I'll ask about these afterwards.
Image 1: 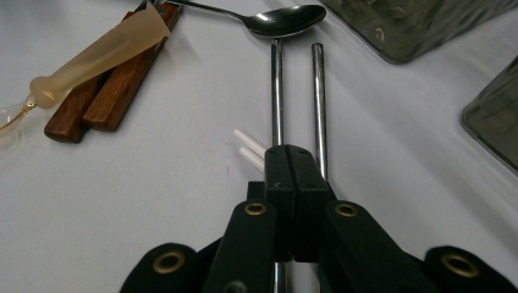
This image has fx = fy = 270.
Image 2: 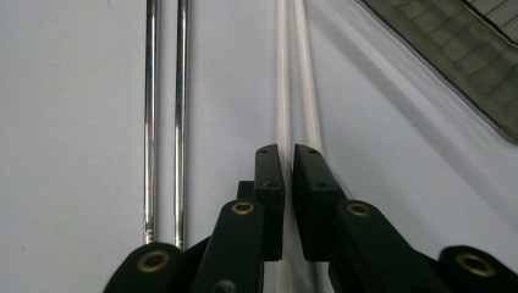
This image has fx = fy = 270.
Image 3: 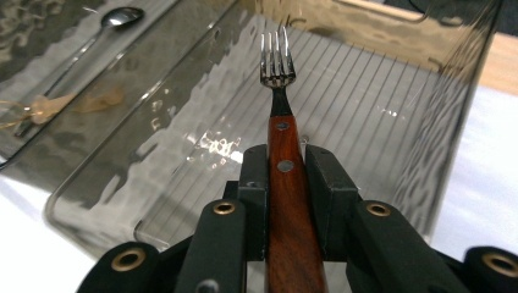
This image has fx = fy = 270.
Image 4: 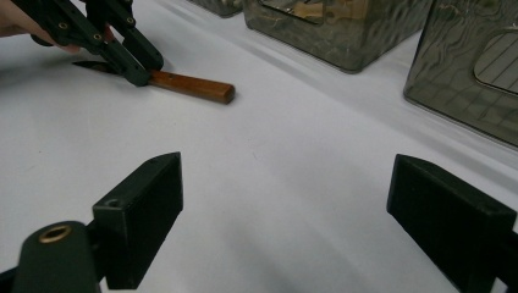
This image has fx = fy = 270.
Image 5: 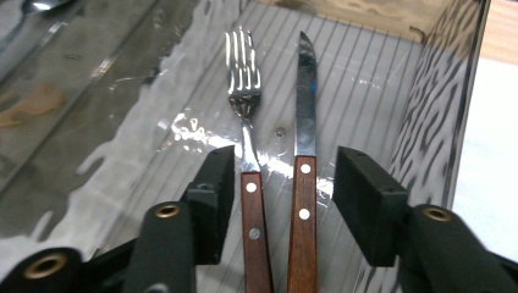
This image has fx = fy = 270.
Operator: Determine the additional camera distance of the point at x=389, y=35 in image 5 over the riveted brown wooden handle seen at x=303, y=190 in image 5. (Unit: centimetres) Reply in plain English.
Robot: Relative to the camera, the point at x=389, y=35 in image 5 is deeper than the riveted brown wooden handle seen at x=303, y=190 in image 5 by 5.1 centimetres.
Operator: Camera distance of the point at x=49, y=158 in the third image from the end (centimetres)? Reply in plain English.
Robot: The estimated depth of the point at x=49, y=158 in the third image from the end from the camera is 15.3 centimetres.
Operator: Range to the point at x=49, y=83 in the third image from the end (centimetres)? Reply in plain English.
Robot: The z-distance from the camera to the point at x=49, y=83 in the third image from the end is 26.9 centimetres.
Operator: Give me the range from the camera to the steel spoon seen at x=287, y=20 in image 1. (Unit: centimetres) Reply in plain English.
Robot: The steel spoon seen at x=287, y=20 in image 1 sits 15.7 centimetres from the camera.
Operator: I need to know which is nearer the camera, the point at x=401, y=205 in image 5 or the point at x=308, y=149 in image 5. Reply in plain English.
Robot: Of the point at x=401, y=205 in image 5 and the point at x=308, y=149 in image 5, the shallower in depth is the point at x=401, y=205 in image 5.
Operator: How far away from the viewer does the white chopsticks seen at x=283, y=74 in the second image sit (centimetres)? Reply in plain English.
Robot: The distance between the lens and the white chopsticks seen at x=283, y=74 in the second image is 12.6 centimetres.
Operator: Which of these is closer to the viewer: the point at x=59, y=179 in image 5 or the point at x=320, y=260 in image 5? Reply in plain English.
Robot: Between the point at x=320, y=260 in image 5 and the point at x=59, y=179 in image 5, the nearer to the camera turns out to be the point at x=59, y=179 in image 5.
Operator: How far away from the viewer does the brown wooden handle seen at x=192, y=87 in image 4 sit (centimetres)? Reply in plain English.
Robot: The distance from the camera to the brown wooden handle seen at x=192, y=87 in image 4 is 21.6 centimetres.
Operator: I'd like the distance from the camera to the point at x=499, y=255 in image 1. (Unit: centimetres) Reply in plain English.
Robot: By my estimate, the point at x=499, y=255 in image 1 is 10.2 centimetres from the camera.
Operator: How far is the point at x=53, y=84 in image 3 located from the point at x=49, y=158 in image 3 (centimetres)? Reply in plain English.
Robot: distance from the point at x=53, y=84 in image 3 to the point at x=49, y=158 in image 3 is roughly 16.0 centimetres
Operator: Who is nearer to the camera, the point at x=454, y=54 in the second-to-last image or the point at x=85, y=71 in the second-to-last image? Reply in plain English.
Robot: Comparing the point at x=454, y=54 in the second-to-last image with the point at x=85, y=71 in the second-to-last image, the nearer to the camera is the point at x=454, y=54 in the second-to-last image.
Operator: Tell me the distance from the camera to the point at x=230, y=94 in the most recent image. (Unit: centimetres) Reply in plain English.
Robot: From the lens, the point at x=230, y=94 in the most recent image is about 19.7 centimetres away.
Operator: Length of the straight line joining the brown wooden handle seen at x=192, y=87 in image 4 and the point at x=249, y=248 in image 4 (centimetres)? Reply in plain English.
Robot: Straight-line distance, the brown wooden handle seen at x=192, y=87 in image 4 to the point at x=249, y=248 in image 4: 13.8 centimetres.
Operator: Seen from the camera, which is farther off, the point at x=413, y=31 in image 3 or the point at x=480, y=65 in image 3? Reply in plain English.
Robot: Ranking the point at x=413, y=31 in image 3 and the point at x=480, y=65 in image 3 by depth, the farther comes out as the point at x=413, y=31 in image 3.
